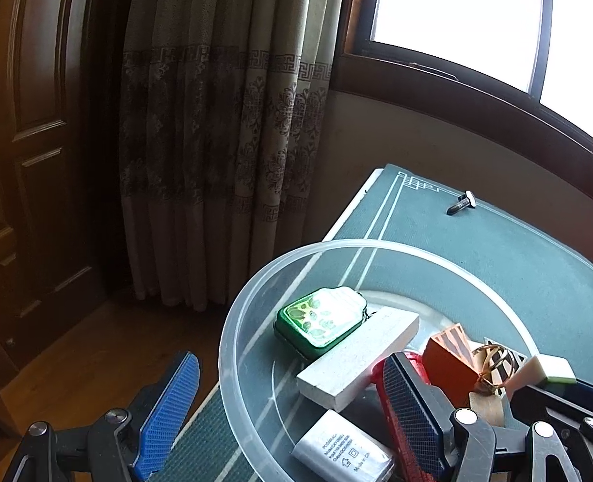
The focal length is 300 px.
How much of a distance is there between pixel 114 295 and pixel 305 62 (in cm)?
114.0

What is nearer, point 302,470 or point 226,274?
point 302,470

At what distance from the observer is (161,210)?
0.849 m

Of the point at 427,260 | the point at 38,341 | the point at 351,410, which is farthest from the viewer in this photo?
the point at 38,341

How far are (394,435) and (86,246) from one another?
1124 mm

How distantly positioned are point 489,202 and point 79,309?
4.714 ft

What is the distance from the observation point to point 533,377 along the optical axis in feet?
0.326

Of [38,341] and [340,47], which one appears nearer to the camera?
[340,47]

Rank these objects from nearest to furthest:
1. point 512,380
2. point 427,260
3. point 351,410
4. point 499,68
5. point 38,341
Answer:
point 512,380
point 351,410
point 427,260
point 499,68
point 38,341

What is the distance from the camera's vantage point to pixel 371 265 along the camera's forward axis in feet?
0.863

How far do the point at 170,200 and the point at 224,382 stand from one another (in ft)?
2.701

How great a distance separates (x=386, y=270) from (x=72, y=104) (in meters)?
0.978

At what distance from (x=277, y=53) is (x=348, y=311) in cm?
67.3

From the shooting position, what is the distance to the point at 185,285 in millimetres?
1023

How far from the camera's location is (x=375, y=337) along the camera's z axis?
6.73 inches

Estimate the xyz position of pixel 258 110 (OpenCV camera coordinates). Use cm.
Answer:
(-9.4, -33.4, 70.6)

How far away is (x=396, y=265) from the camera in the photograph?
258mm

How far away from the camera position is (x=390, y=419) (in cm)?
13.0

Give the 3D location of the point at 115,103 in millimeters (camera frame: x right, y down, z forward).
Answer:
(-600, -485, 797)

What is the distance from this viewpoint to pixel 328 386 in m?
0.144

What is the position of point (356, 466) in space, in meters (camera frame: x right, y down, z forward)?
(0.029, 0.102, 0.105)

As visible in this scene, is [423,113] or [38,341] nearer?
[423,113]

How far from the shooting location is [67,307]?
0.866m
